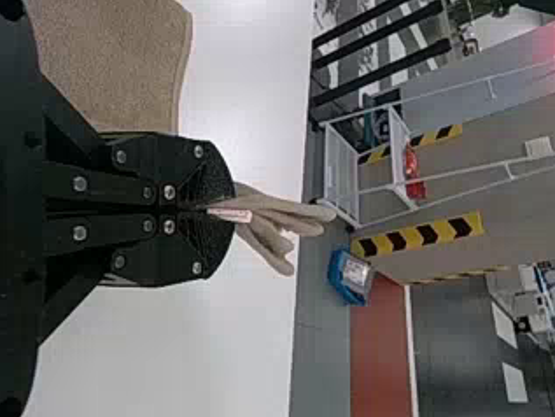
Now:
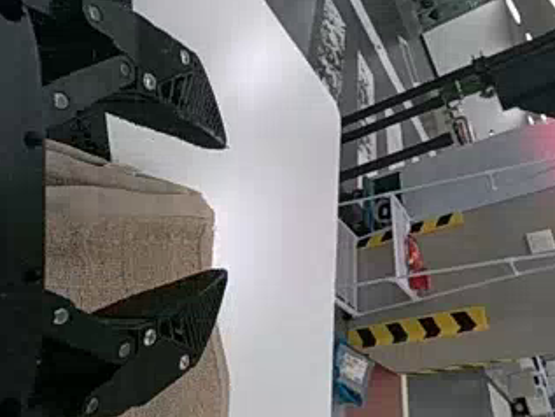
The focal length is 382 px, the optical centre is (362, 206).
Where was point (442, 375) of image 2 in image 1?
[445, 291]
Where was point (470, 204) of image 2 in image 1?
[469, 115]
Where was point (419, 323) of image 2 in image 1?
[417, 230]
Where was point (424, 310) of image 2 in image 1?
[422, 219]
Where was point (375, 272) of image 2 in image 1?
[373, 181]
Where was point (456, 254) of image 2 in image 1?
[454, 165]
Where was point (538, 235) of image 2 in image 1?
[536, 142]
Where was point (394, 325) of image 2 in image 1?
[394, 233]
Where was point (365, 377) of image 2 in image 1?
[366, 280]
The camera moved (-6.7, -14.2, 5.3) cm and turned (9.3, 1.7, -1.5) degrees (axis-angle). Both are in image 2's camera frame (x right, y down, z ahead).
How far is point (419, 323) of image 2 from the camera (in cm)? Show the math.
Match in image 1: (417, 230)
Lens distortion: small
With the camera's turn undone = (417, 230) rotated by (-9.3, -1.7, 1.5) degrees = (405, 295)
Shift in y = 295 - 323 = -28 px
Pixels from centre = 295 - 206 = 89 px
Depth = (focal length * move down - pixels from centre * move ahead) / shift = (382 * (-14.2) - 89 * 5.3) / (-28) = (-5424.4 - 471.7) / (-28) = -5896.1 / (-28) = 210.6 cm
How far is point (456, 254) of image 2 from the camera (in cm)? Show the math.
Match in image 1: (454, 165)
Lens distortion: small
With the camera's turn undone = (454, 165) rotated by (-9.3, -1.7, 1.5) degrees = (442, 229)
Shift in y = 229 - 254 = -25 px
Pixels from centre = 229 - 206 = 23 px
Depth = (focal length * move down - pixels from centre * move ahead) / shift = (382 * (-14.2) - 23 * 5.3) / (-25) = (-5424.4 - 121.9) / (-25) = -5546.3 / (-25) = 221.9 cm
